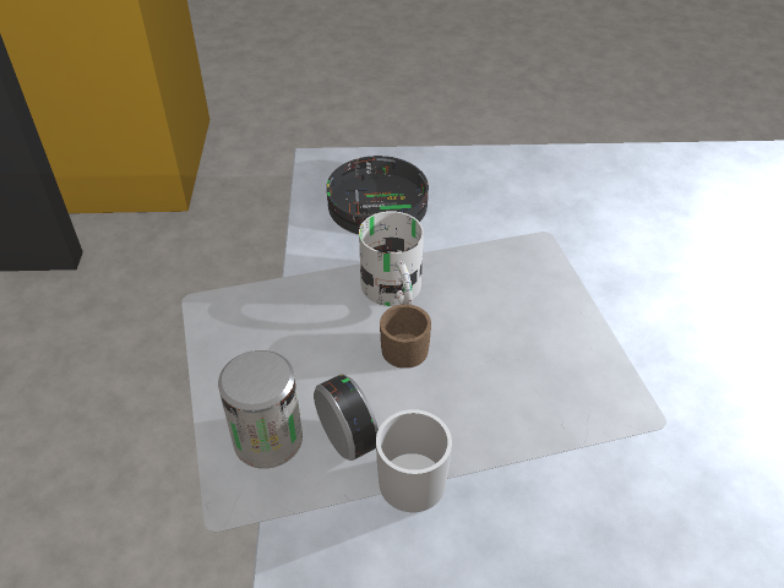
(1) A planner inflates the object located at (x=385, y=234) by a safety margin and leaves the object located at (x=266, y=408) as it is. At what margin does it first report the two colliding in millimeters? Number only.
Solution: 184
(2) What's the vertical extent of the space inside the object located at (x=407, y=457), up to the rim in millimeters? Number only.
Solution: 69
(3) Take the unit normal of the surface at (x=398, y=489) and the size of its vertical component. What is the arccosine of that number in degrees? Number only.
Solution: 88
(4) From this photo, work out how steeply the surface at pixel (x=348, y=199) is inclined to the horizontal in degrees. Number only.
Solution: 0
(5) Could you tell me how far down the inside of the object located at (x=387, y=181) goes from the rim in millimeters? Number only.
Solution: 29
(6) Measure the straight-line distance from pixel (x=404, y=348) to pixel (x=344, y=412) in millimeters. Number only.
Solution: 140
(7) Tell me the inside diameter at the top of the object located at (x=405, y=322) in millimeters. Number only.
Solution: 50
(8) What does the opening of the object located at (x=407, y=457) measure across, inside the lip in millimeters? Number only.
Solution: 65
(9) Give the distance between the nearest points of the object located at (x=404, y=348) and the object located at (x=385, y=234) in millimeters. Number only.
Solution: 6
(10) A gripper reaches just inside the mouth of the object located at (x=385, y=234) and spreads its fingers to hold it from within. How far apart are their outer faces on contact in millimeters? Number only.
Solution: 74
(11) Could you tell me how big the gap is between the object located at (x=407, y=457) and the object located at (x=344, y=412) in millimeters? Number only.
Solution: 5
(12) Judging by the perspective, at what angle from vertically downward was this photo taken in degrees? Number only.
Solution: 45
